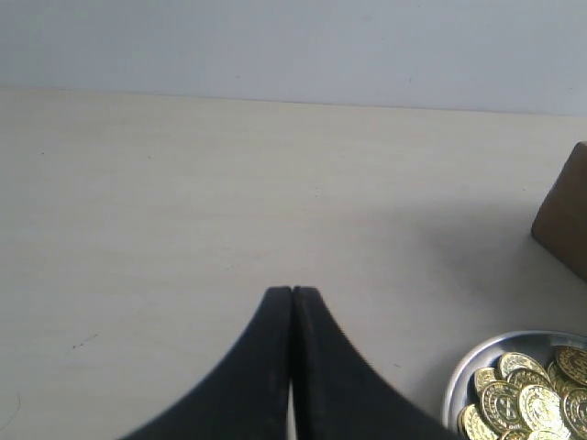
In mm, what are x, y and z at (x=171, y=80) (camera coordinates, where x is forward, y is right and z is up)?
(635, -168, 168)

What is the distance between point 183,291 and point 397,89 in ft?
1.513

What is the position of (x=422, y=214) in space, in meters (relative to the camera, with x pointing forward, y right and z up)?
(0.459, 0.132, -0.014)

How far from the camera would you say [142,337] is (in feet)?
1.022

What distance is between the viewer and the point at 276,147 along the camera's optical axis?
0.553 m

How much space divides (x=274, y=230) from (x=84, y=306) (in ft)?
0.550

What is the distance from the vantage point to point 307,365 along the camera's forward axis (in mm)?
81

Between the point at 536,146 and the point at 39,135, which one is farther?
the point at 536,146

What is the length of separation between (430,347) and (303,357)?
0.264 metres

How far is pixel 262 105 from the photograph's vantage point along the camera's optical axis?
0.654m

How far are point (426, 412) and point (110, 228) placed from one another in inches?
11.53

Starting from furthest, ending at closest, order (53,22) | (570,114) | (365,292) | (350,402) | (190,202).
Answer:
(570,114) > (53,22) > (190,202) > (365,292) > (350,402)

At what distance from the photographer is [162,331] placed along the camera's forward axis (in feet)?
1.040

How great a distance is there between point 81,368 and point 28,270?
0.110m

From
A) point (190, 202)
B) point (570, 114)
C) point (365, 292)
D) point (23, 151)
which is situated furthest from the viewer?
point (570, 114)

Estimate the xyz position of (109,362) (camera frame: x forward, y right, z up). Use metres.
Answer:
(0.294, -0.118, -0.105)

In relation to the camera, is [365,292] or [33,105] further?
[33,105]

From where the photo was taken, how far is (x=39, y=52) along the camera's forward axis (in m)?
0.601

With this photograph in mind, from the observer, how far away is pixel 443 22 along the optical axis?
24.01 inches

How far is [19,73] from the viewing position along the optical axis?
62.0 centimetres

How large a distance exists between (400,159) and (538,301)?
233 millimetres

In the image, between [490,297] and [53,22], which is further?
[53,22]

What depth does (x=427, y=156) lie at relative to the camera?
56.2 centimetres
